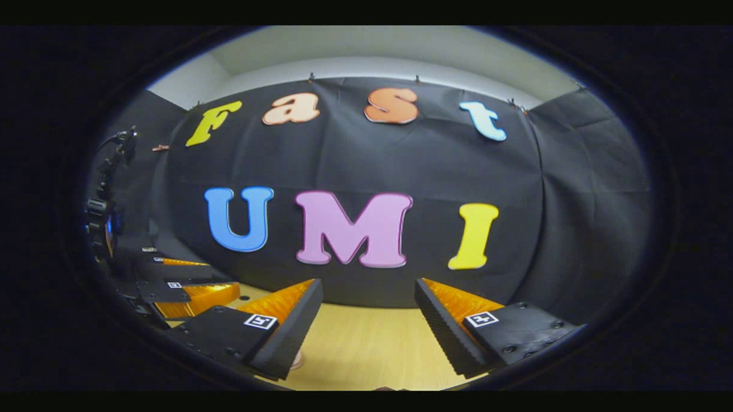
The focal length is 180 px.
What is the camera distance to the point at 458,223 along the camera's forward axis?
0.50 m

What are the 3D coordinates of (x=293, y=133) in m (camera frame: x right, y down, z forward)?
(-0.241, -0.281, 0.517)

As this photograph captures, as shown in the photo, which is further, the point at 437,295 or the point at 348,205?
the point at 348,205

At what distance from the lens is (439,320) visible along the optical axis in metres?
0.08

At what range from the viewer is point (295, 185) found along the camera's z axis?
1.723 feet

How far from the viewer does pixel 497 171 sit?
1.557 feet

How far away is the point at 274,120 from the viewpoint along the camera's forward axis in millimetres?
540

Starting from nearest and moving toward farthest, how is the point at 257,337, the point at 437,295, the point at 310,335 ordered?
the point at 257,337
the point at 437,295
the point at 310,335

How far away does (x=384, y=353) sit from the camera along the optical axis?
36.8 centimetres

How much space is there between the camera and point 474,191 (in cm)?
48.8

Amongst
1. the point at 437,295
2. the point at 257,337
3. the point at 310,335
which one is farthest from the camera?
the point at 310,335

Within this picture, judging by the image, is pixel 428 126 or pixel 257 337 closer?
pixel 257 337

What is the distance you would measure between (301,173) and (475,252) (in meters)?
0.63

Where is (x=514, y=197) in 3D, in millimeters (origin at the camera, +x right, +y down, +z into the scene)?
(531, -55, 474)

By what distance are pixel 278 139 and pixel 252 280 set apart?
656mm

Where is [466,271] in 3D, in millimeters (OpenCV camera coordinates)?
(349, 247, 514)

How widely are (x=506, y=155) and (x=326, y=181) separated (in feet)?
2.11

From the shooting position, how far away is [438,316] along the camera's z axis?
8.0cm

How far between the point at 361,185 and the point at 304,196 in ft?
0.57

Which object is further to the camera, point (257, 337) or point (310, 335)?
point (310, 335)

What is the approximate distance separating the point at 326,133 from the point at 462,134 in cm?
43.3

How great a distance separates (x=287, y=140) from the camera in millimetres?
519

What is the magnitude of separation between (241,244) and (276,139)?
1.543 feet
